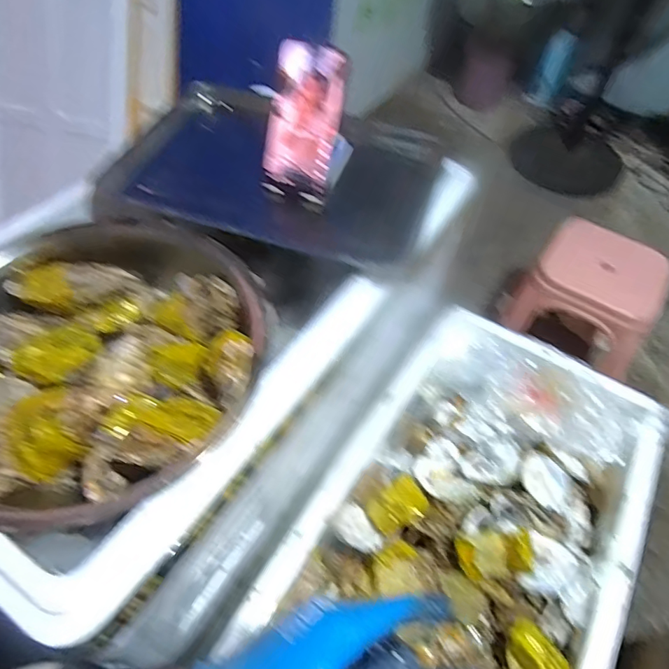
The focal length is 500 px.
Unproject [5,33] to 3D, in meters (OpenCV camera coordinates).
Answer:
(-0.736, -0.673, 1.113)

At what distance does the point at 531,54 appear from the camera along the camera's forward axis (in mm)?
1696

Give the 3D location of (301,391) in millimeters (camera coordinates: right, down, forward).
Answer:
(-30, 53, 461)

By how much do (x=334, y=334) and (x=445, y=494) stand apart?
33.1cm

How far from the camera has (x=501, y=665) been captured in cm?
58.1

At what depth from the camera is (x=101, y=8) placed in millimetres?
1049

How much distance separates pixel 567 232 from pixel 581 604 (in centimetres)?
74.6

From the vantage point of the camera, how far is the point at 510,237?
135.9cm

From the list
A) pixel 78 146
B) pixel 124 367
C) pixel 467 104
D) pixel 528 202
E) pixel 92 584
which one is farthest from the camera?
pixel 467 104

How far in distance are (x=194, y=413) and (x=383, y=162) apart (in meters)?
0.451

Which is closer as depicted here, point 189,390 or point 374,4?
point 189,390

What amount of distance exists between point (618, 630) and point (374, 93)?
1.711m

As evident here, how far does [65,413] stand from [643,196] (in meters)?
1.776

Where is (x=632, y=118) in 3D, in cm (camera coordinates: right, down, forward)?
(108.5, -78.5, 180.8)

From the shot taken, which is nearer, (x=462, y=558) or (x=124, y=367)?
(x=124, y=367)

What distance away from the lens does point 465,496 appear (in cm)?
67.8

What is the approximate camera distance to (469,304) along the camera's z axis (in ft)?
4.634

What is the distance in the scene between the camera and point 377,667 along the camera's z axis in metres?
0.325

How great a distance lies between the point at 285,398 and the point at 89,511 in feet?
0.574

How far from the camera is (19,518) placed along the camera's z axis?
0.360m

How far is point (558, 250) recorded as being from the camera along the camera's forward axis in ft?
3.571

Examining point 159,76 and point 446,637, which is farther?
point 159,76

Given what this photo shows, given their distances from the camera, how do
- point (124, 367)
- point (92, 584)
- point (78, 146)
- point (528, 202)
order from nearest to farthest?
point (92, 584), point (124, 367), point (78, 146), point (528, 202)
